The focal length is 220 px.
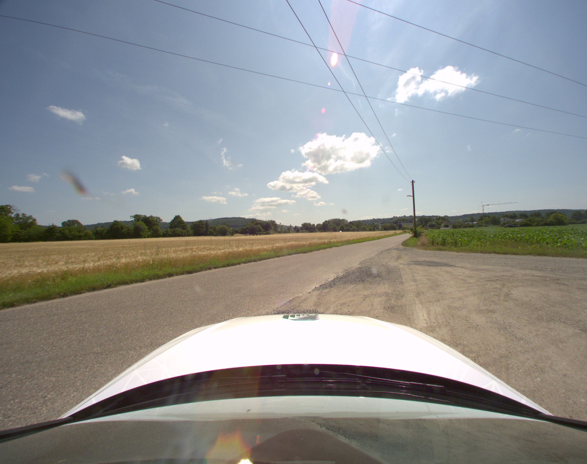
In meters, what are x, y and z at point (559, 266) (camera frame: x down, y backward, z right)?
(1.22, -7.60, 9.06)

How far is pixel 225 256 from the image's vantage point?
1131 centimetres

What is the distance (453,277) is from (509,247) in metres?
8.93

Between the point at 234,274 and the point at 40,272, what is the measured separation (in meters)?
5.39

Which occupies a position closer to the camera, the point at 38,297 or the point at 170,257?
the point at 38,297

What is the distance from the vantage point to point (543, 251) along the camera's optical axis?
10.1 meters

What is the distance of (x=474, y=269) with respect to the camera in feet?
25.1

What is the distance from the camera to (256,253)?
13284mm

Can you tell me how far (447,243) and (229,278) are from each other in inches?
697

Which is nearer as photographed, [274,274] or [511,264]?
[274,274]

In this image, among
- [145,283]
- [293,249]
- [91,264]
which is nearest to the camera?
[145,283]

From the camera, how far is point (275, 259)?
11703 mm

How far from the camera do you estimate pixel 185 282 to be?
258 inches

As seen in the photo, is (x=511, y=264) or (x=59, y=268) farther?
(x=511, y=264)

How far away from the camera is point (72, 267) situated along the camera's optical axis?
6.93 m

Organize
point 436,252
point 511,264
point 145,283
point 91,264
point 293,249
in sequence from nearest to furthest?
point 145,283, point 91,264, point 511,264, point 436,252, point 293,249

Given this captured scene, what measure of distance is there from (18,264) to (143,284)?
4850mm

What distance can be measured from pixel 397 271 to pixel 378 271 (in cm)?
60

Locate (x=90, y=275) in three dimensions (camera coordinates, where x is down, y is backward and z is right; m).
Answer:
(1.38, -6.85, -6.47)

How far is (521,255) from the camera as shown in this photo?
10.2 meters

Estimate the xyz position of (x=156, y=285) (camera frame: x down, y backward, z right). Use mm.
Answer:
(1527, -6256, -4017)

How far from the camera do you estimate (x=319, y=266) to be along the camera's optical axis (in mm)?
9083

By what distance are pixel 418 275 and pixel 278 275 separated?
4.40 metres
